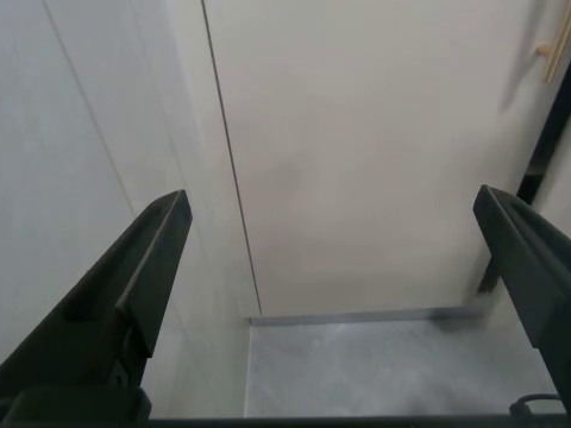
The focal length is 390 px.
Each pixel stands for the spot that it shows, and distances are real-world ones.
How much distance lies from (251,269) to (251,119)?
27.0 centimetres

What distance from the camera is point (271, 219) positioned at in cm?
56.6

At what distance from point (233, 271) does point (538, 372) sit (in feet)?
2.03

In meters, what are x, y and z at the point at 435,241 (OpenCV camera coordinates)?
(0.241, 0.045, 0.602)

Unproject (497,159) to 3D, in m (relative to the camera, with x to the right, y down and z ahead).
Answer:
(0.286, -0.073, 0.502)

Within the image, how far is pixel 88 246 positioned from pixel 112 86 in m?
0.10

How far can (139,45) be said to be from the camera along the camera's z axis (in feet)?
0.97

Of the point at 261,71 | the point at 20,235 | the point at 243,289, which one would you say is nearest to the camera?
the point at 20,235

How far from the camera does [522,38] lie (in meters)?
0.40

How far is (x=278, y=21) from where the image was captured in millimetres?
393

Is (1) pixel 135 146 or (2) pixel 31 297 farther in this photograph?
(1) pixel 135 146

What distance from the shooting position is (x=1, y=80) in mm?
158

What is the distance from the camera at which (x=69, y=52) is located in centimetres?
20.4

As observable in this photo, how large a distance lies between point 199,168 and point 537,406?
72.5cm

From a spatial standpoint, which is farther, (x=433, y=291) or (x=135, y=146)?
(x=433, y=291)

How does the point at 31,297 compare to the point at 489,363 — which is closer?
the point at 31,297

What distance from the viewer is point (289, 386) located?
0.71 meters

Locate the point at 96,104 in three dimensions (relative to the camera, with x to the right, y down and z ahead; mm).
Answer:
(-109, -64, 229)

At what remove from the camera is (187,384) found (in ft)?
1.25

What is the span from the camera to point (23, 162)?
168 millimetres

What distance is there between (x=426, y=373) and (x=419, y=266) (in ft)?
0.76

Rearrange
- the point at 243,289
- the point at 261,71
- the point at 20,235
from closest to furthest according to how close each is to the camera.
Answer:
1. the point at 20,235
2. the point at 261,71
3. the point at 243,289

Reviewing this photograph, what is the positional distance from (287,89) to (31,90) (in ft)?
0.99
